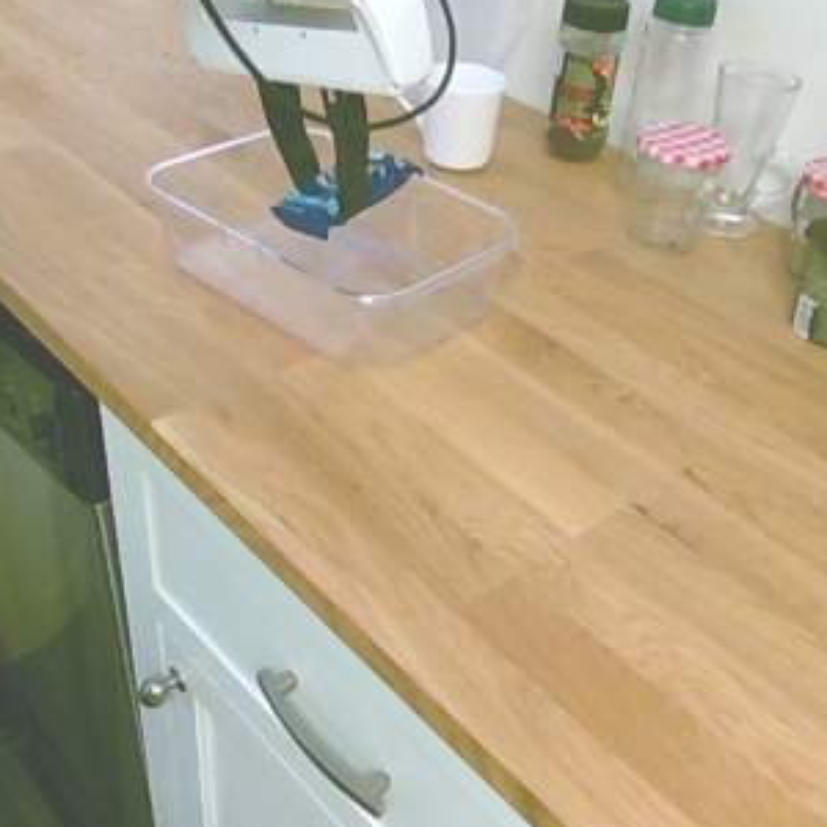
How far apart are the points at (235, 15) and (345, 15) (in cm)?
10.2
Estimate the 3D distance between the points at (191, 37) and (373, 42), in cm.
17.4
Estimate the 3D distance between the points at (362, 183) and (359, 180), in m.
0.004
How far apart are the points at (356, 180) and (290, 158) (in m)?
0.056
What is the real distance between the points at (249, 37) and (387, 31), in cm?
12.8
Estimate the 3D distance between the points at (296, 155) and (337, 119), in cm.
5.9
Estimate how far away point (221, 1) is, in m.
0.724
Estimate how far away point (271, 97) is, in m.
0.753
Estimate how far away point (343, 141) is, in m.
0.733
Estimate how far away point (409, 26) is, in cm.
65.6
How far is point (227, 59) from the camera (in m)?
0.748
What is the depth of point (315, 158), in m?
0.785
